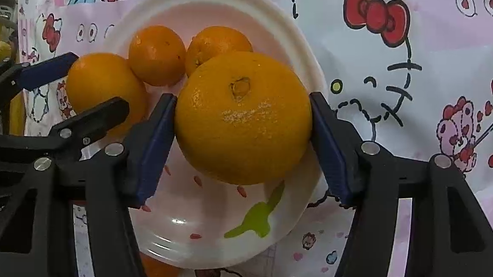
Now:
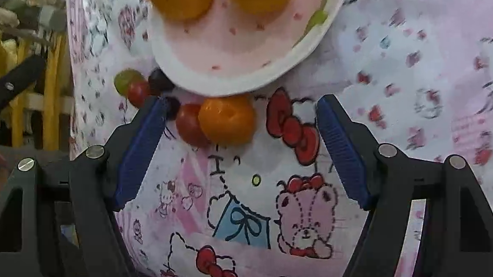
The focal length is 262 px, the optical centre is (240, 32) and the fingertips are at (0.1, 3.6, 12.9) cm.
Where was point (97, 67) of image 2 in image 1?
[39, 135]
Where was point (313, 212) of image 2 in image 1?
out of view
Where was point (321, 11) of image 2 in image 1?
[267, 212]
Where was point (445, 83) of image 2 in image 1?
out of view
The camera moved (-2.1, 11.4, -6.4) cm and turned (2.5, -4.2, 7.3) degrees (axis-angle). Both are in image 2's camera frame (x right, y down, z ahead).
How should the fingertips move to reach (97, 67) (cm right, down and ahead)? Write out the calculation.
In image 1: (39, 135)
Lens distortion: too large to triangulate
Depth ≈ 29.4 cm
Right of the camera ≈ -18.1 cm
Down from the camera ≈ 4.4 cm
From the fingertips = (right, down, depth) - fingertips = (-18.1, 4.4, 29.4) - (0.1, 3.6, 12.9) = (-18.2, 0.8, 16.5) cm
Would closing now pinch that exact spot? no
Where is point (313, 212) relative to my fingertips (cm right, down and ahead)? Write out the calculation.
In image 1: out of view, so can't triangulate
Depth ≈ 13.7 cm
Right of the camera ≈ 4.8 cm
Down from the camera ≈ 11.8 cm
From the fingertips = (right, down, depth) - fingertips = (4.8, 11.8, 13.7) - (0.1, 3.6, 12.9) = (4.7, 8.2, 0.8) cm
Would closing now pinch that exact spot? no
